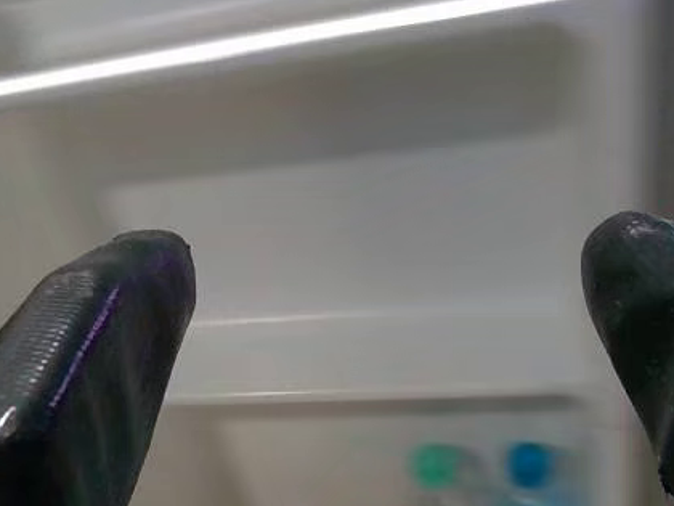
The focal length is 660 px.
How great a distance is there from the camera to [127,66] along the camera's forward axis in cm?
26.9

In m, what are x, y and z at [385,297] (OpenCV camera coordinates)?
(0.029, 0.027, 0.395)

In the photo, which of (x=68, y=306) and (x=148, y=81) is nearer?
(x=68, y=306)

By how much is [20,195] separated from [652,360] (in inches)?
14.58

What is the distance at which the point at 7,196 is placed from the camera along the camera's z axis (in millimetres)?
369

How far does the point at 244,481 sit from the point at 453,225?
31.5cm

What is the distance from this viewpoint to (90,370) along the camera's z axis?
66 mm

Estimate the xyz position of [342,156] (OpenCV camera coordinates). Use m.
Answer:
(0.003, -0.051, 0.344)

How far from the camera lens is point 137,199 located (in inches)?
15.50

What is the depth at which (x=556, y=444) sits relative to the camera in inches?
16.56

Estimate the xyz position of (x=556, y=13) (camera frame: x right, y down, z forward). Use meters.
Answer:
(0.079, -0.087, 0.231)

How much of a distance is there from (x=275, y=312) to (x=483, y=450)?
17.2 centimetres

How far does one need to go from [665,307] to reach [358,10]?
0.761 feet

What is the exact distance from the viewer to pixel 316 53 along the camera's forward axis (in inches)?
9.86

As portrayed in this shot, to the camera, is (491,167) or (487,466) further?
(487,466)

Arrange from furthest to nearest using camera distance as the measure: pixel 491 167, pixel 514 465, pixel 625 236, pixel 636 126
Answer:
1. pixel 514 465
2. pixel 491 167
3. pixel 636 126
4. pixel 625 236

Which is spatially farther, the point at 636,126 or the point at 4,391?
the point at 636,126

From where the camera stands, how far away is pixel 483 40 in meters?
0.279

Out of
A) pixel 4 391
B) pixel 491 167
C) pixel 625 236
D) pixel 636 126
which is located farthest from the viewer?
pixel 491 167

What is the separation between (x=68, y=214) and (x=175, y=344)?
13.08 inches

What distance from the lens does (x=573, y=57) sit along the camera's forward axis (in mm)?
269

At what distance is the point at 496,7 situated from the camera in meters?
0.230

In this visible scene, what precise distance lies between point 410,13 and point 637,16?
0.080m
